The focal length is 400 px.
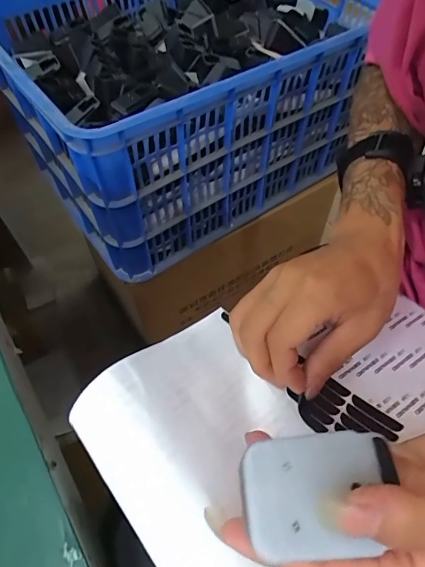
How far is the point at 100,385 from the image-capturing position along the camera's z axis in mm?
236

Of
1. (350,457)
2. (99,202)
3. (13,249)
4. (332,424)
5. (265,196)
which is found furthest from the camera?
(13,249)

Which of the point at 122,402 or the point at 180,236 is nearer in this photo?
the point at 122,402

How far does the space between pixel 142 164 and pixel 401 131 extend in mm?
315

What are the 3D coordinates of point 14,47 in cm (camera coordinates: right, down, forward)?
(-30.0, -35.9, 61.8)

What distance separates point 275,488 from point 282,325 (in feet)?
0.346

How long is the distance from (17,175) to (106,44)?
972 mm

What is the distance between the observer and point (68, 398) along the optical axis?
92.7 cm

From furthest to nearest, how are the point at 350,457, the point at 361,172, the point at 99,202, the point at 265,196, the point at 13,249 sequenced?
the point at 13,249
the point at 265,196
the point at 99,202
the point at 361,172
the point at 350,457

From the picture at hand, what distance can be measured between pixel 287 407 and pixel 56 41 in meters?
0.667

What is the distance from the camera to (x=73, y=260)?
1.192 metres

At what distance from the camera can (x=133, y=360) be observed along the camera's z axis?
253 millimetres

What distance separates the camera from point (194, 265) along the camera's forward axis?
88.3 centimetres

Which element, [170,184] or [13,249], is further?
[13,249]

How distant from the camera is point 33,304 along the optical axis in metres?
1.156

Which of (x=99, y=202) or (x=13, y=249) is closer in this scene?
(x=99, y=202)

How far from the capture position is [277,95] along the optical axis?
578mm

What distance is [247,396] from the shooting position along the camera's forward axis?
0.277m

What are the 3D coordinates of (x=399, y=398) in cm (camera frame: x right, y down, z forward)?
(13.4, 8.2, 28.5)

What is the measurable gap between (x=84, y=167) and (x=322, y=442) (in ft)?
1.413

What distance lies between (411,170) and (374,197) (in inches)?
2.27

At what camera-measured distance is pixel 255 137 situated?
0.607m

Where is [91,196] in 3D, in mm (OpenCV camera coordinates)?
(-160, -116, 543)
